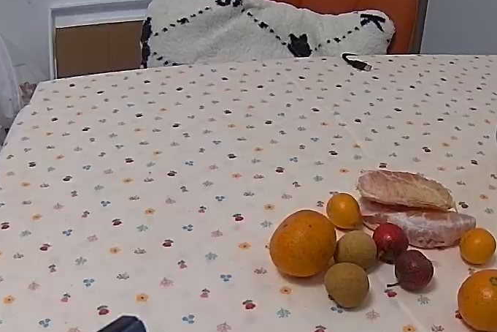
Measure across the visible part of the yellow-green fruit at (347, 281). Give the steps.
Actual span ≈ 2.8 cm
Edge pixels: (347, 262), (347, 308)
Apparent span = 308 − 262 = 46 px
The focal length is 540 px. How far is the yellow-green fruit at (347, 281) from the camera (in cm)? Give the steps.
Distance = focal length × actual span ÷ apparent span = 540 × 2.8 ÷ 46 = 32.9 cm
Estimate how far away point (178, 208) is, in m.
0.396
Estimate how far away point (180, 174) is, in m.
0.434
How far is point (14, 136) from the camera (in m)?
0.462
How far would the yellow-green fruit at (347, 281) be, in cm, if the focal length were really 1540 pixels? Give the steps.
Distance = focal length × actual span ÷ apparent span = 1540 × 2.8 ÷ 46 = 93.7 cm
